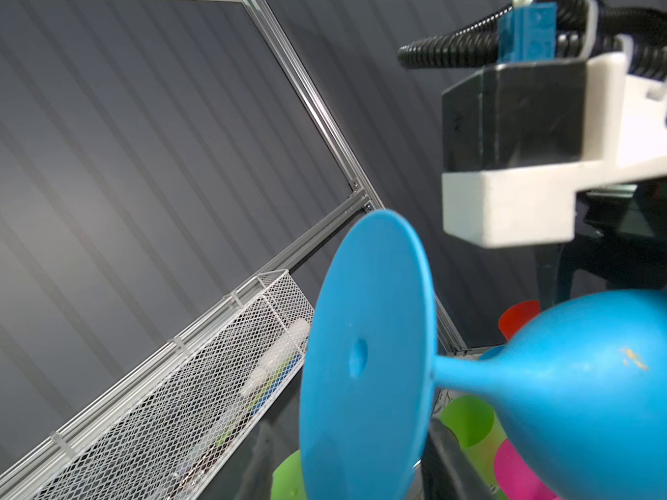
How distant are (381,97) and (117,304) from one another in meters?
0.589

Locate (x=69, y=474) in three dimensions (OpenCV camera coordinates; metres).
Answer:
(-0.263, 0.210, 0.340)

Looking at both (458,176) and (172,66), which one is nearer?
(458,176)

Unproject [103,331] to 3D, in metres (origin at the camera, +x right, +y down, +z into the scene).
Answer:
(-0.283, 0.094, 0.419)

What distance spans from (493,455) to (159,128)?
64.6 cm

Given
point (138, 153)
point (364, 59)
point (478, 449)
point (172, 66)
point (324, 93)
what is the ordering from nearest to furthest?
1. point (478, 449)
2. point (138, 153)
3. point (172, 66)
4. point (364, 59)
5. point (324, 93)

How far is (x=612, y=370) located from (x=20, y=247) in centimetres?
52.8

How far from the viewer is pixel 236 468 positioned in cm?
7.4

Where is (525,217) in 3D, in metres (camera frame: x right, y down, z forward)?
(0.050, -0.008, 0.084)

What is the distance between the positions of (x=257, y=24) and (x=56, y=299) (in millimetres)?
656

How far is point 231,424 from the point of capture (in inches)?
15.34

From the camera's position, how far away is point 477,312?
819 millimetres

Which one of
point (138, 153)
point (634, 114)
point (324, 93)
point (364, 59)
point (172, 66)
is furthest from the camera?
point (324, 93)

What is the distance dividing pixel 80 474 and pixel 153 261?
0.238m

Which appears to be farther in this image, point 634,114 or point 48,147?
point 48,147

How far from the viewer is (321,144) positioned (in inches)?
31.00

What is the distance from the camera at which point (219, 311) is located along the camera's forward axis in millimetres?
497

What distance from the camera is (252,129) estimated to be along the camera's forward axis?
65.9 centimetres

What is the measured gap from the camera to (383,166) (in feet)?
2.533

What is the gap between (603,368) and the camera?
7.8cm

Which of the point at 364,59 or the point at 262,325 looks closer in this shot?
the point at 262,325

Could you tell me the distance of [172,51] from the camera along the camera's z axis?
23.19 inches

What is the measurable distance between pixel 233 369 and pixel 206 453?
85mm
